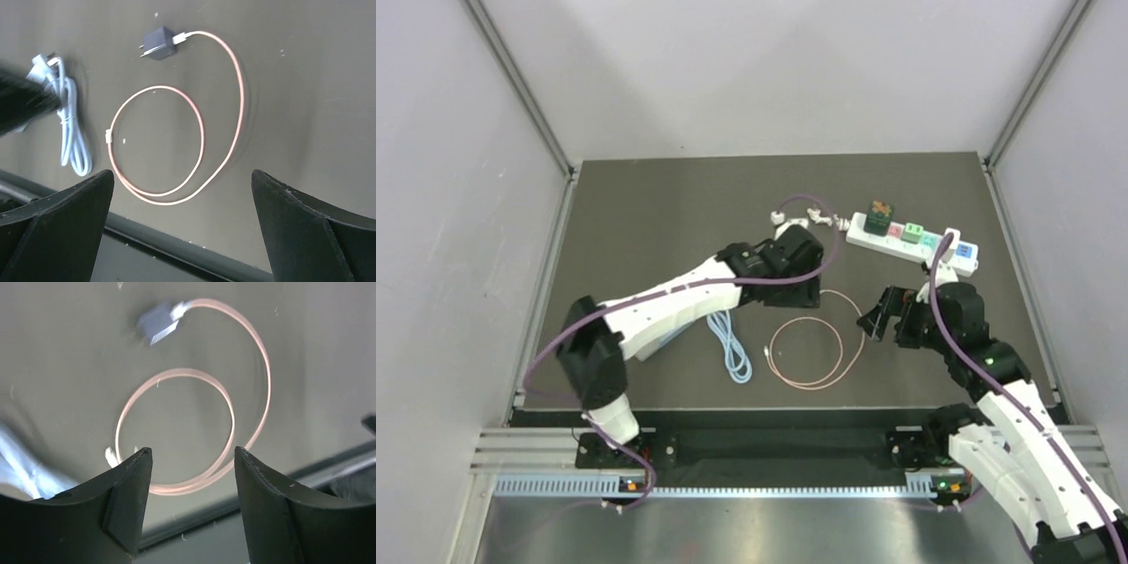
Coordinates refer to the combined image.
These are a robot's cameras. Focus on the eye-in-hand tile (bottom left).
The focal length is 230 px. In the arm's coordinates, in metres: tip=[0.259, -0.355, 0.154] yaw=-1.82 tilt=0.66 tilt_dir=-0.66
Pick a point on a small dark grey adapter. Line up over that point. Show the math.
Small dark grey adapter: at (157, 322)
Going straight down, the gripper lands at: (159, 410)
Error right in the picture ≈ 0.001 m
Error up in the picture ≈ 0.098 m
Picture right, in the arm's axes = (cos(yaw), sin(yaw)) = (cos(-1.82), sin(-1.82)) = (-0.247, -0.969)
Picture up, in the arm's axes = (-sin(yaw), cos(yaw)) = (0.969, -0.247)
Move = error right × picture right + error up × picture up = 0.001 × (-0.247, -0.969) + 0.098 × (0.969, -0.247) = (0.095, -0.025) m
Target = tip + move = (0.259, -0.355) + (0.095, -0.025) = (0.354, -0.380) m
Length of the move = √(0.095² + (-0.025)²) = 0.098 m
Already lined up (within 0.02 m)? 0.098 ≥ 0.02, so no
